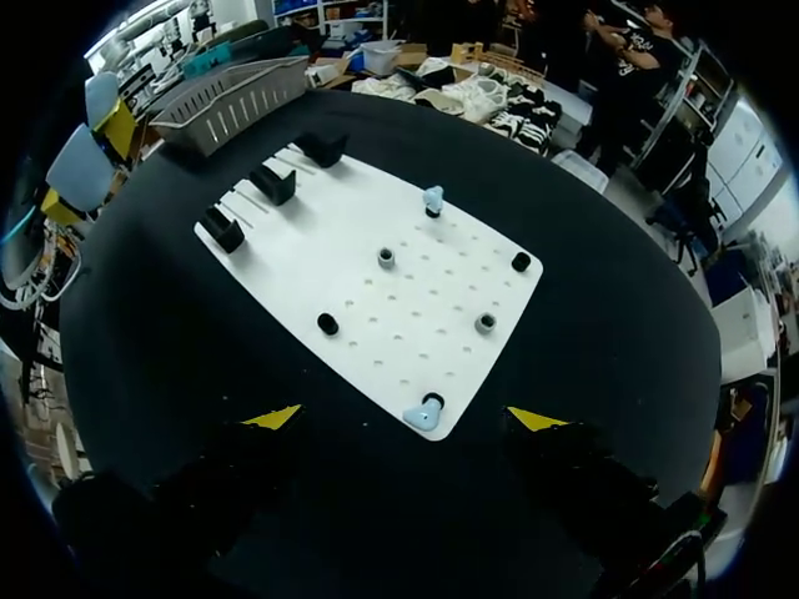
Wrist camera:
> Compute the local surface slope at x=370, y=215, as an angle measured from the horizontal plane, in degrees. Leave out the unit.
0
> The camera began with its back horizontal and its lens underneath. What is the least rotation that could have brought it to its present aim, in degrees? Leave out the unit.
24
